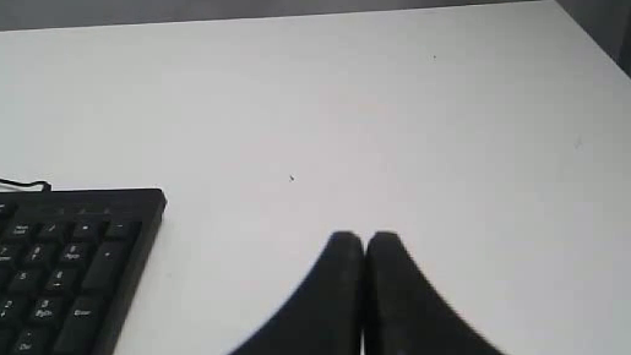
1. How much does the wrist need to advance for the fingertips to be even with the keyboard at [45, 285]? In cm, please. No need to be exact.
18 centimeters.
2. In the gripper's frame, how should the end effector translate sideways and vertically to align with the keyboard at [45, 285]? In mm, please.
168 millimeters left and 116 millimeters down.
